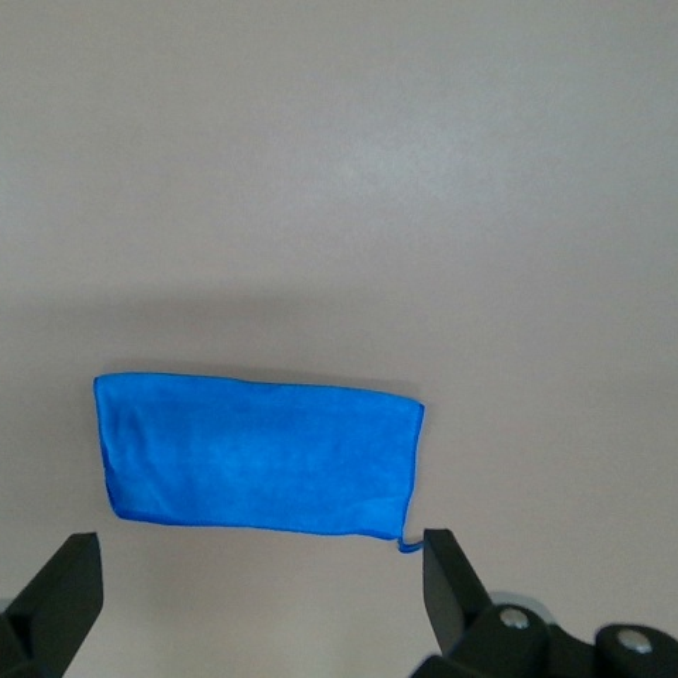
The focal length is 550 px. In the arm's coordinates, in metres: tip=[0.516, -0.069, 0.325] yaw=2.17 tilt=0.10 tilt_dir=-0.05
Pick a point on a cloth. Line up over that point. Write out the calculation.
Cloth: at (202, 451)
Spot straight below the gripper: (304, 336)
Error right in the picture ≈ -0.097 m
Error up in the picture ≈ -0.110 m
Picture right, in the arm's axes = (cos(yaw), sin(yaw)) = (cos(2.17), sin(2.17)) = (-0.564, 0.826)
Picture up, in the arm's axes = (-sin(yaw), cos(yaw)) = (-0.826, -0.564)
Move = error right * picture right + error up * picture up = -0.097 * (-0.564, 0.826) + (-0.110) * (-0.826, -0.564) = (0.146, -0.018) m
Target = tip + move = (0.516, -0.069) + (0.146, -0.018) = (0.662, -0.087) m
Distance to move = sqrt(0.146^2 + (-0.018)^2) = 0.147 m
Already lined up (within 0.02 m)? 0.147 >= 0.02, so no
